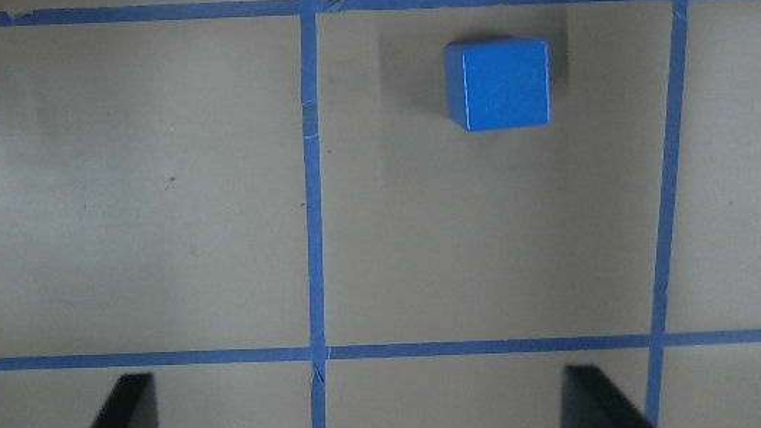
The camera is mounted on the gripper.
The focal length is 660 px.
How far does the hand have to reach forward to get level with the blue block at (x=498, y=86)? About 9.0 inches, forward only.
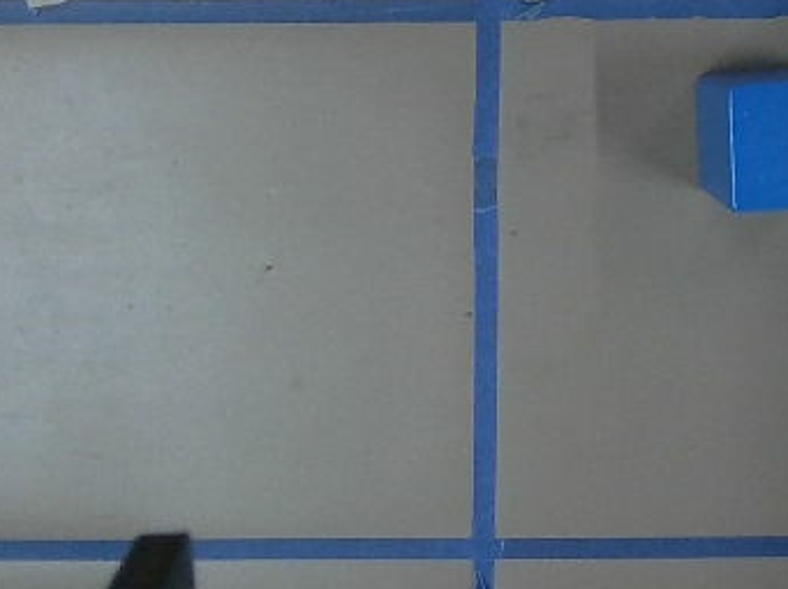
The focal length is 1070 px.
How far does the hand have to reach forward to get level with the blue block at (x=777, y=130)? About 9.7 inches, forward only.
